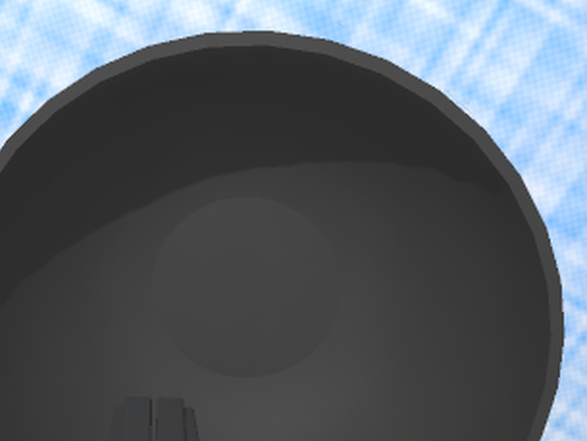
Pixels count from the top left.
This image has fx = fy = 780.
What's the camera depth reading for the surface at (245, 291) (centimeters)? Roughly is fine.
Depth: 25 cm.
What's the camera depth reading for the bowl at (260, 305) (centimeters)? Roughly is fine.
Depth: 25 cm.
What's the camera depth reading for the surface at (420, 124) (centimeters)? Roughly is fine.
Depth: 20 cm.
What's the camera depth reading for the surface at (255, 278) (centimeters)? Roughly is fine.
Depth: 25 cm.
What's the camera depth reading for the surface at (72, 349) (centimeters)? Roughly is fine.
Depth: 23 cm.
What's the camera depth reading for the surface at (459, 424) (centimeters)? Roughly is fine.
Depth: 22 cm.
